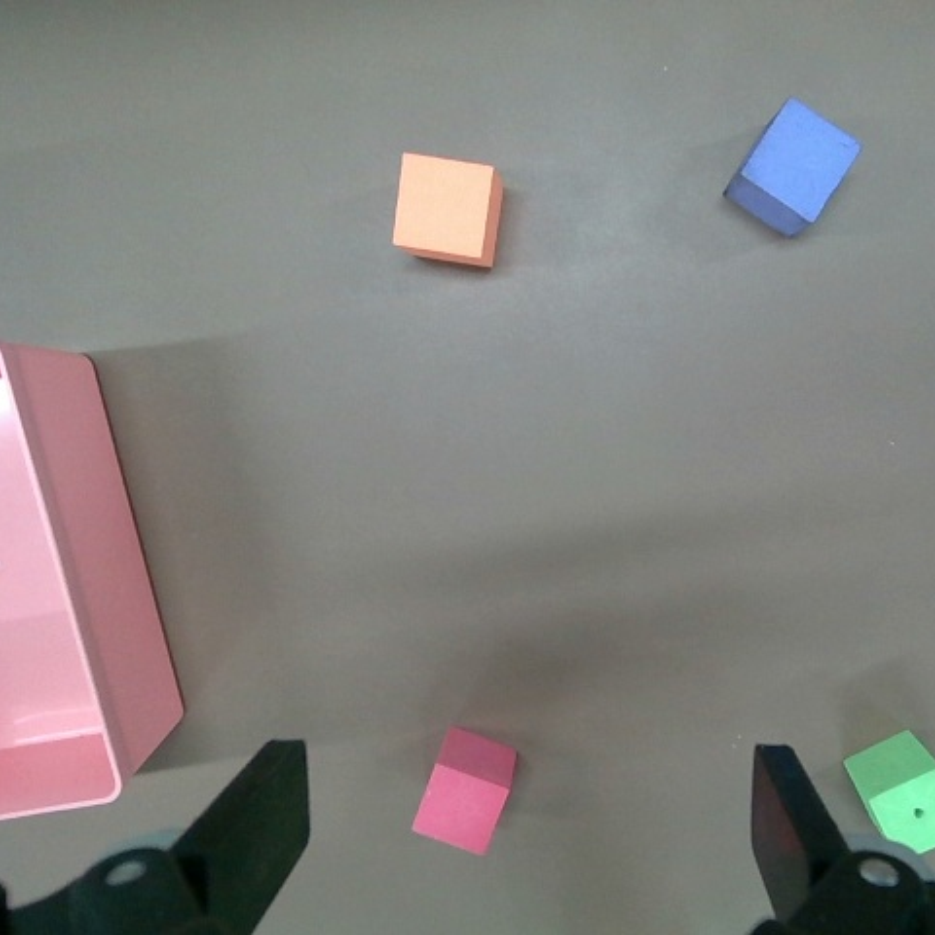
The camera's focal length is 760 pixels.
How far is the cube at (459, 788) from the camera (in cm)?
56.3
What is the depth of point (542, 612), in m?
0.60
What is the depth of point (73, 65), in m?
0.54
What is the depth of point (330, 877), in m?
0.64
